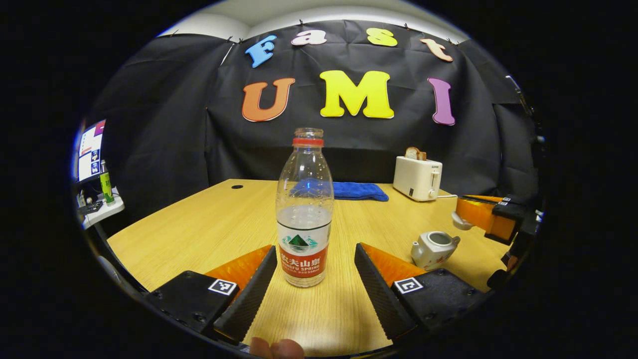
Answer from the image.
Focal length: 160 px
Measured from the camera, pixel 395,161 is sixty-four centimetres away.
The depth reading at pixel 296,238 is fourteen centimetres.
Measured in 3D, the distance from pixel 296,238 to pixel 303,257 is three centimetres.
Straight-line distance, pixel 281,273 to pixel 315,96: seventy-four centimetres.
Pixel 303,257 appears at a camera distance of fourteen centimetres.
